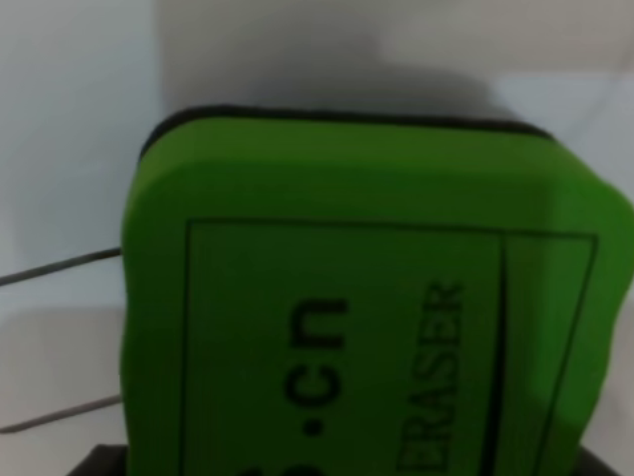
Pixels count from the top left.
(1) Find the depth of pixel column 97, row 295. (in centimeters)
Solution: Depth: 13.5 centimeters.
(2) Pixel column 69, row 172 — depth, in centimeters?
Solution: 12.6 centimeters from the camera.
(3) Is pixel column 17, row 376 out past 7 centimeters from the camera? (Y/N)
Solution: Y
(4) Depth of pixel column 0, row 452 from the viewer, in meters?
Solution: 0.148 meters.
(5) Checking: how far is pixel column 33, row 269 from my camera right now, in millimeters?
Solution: 133 millimeters from the camera.
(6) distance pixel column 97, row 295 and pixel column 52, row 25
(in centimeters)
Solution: Looks like 4.4 centimeters.
